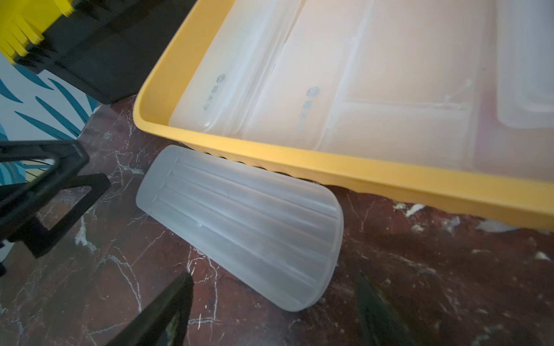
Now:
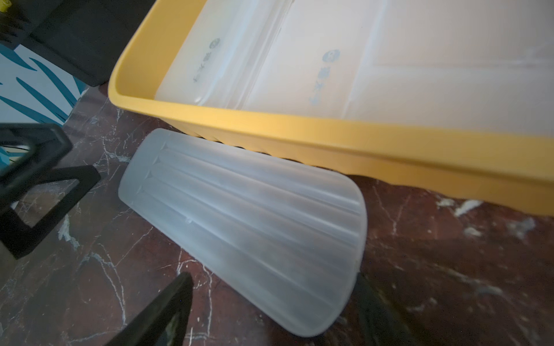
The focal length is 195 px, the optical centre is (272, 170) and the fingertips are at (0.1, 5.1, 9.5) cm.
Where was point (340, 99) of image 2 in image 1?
[319, 126]
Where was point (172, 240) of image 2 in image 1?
[185, 241]
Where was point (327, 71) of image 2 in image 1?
[310, 104]
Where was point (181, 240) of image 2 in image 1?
[193, 241]
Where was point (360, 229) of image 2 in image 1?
[337, 229]
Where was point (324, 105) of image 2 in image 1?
[307, 131]
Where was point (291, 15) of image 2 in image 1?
[283, 54]
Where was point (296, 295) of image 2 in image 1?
[288, 281]
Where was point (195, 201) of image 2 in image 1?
[205, 208]
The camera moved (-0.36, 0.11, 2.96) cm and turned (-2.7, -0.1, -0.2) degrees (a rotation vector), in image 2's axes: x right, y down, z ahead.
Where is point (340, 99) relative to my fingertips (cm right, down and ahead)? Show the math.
Match in image 1: (319, 126)
Lens distortion: small
Without the rotation = (319, 126) rotated by (2.7, 0.1, 0.2) degrees = (320, 116)
Parallax in x = 320 − 340 = -20 px
Pixels from centre = 320 − 272 = 48 px
Depth = (focal length × move right − pixels from centre × move ahead) ÷ parallax = (195 × (-0.36) − 48 × 2.96) ÷ (-20) = (-70.2 − 142.08) ÷ (-20) = -212.28 ÷ (-20) = 10.6 cm
Right of the camera ≈ 3.7 cm
Down from the camera ≈ -3.6 cm
Offset = (right, down, depth) − fingertips = (3.7, -3.6, 10.6) − (0.1, 5.1, 9.5) = (3.6, -8.7, 1.1) cm
Between the fingers? no
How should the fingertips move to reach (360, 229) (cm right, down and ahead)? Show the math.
Match in image 1: (337, 229)
Lens distortion: small
Without the rotation = (337, 229) rotated by (2.7, 0.1, 0.2) degrees = (336, 219)
Parallax in x = 336 − 360 = -24 px
Pixels from centre = 336 − 272 = 64 px
Depth = (focal length × move right − pixels from centre × move ahead) ÷ parallax = (195 × (-0.36) − 64 × 2.96) ÷ (-24) = (-70.2 − 189.44) ÷ (-24) = -259.64 ÷ (-24) = 10.8 cm
Right of the camera ≈ 4.9 cm
Down from the camera ≈ 3.1 cm
Offset = (right, down, depth) − fingertips = (4.9, 3.1, 10.8) − (0.1, 5.1, 9.5) = (4.8, -2.0, 1.3) cm
Between the fingers? no
